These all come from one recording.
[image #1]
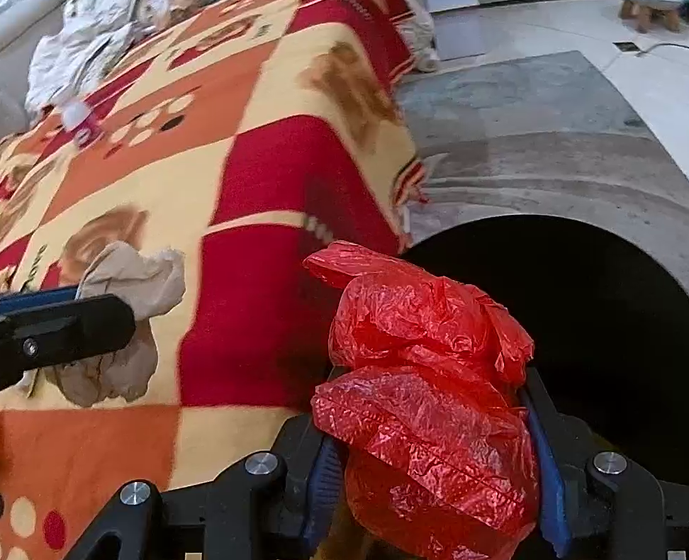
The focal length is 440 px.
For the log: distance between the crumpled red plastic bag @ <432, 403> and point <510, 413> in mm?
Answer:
19 millimeters
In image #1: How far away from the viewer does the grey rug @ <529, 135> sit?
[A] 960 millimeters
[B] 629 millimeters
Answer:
[A]
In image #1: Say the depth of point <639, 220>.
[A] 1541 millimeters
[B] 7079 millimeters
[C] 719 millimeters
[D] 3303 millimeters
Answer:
[C]
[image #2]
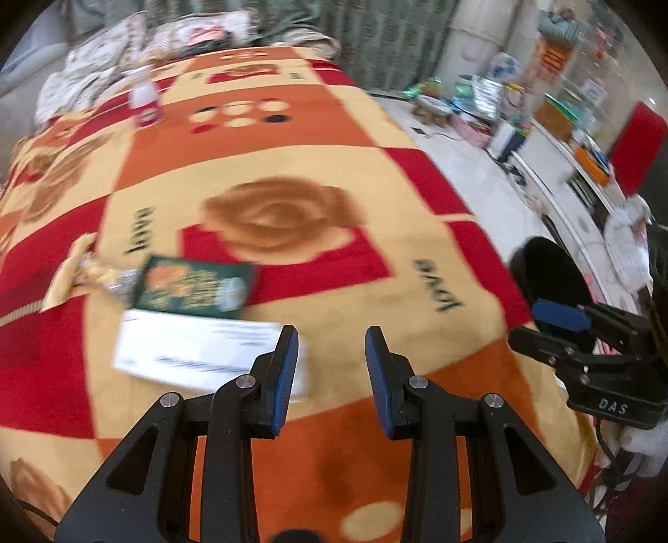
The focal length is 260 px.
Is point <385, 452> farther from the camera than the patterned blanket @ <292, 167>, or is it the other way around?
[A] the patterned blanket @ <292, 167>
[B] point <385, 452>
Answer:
[A]
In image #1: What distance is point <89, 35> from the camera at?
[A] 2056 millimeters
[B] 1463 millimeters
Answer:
[B]
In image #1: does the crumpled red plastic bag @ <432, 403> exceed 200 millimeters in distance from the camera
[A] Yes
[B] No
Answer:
[B]
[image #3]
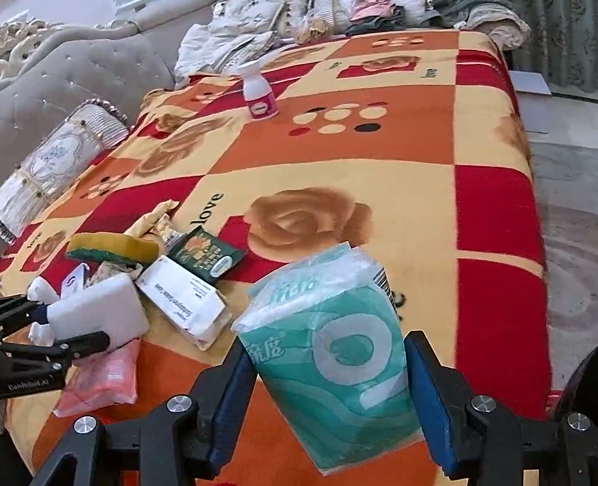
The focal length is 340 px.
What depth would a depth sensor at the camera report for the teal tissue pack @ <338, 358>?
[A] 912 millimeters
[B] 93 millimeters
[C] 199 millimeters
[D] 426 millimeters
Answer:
[B]
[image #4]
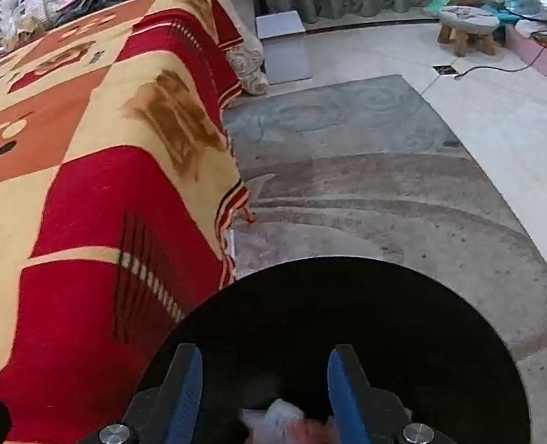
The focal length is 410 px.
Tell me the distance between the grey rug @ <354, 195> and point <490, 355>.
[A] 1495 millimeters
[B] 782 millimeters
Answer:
[B]
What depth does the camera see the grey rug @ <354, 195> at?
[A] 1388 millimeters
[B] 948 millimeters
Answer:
[B]
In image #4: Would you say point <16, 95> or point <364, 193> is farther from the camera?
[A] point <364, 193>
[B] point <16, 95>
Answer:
[A]
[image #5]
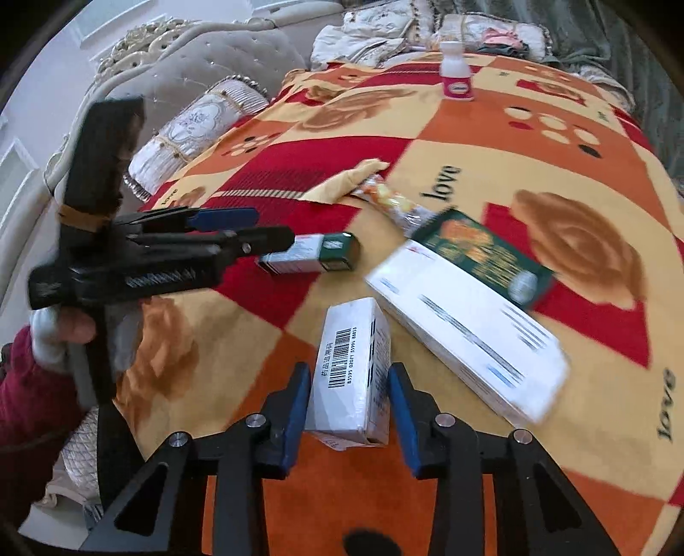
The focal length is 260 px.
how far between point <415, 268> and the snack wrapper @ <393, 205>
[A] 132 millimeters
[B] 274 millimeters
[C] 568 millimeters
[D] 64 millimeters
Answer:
[D]
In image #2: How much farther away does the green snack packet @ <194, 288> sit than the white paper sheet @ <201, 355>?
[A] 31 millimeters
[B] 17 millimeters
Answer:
[A]
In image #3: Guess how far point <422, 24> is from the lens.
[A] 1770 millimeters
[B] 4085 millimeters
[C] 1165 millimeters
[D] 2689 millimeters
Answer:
[C]
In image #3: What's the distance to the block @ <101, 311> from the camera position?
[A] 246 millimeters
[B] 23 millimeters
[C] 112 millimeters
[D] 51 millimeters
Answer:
[A]
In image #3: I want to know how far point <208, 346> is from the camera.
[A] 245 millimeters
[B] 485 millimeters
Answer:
[A]
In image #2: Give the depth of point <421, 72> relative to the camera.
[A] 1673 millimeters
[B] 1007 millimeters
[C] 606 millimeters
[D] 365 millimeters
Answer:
[A]
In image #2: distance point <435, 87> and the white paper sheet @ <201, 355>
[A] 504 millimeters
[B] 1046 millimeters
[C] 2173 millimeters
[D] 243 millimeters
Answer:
[C]
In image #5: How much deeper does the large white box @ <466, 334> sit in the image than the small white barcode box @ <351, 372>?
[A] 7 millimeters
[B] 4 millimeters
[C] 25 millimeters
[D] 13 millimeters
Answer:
[C]
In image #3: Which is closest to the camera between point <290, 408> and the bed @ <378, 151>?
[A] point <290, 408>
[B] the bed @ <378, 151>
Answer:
[A]
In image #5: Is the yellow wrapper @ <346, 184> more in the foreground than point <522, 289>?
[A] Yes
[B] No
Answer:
[B]
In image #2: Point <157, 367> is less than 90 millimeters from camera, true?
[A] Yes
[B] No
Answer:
[B]
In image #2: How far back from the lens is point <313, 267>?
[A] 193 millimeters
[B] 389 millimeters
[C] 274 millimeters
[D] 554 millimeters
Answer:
[A]
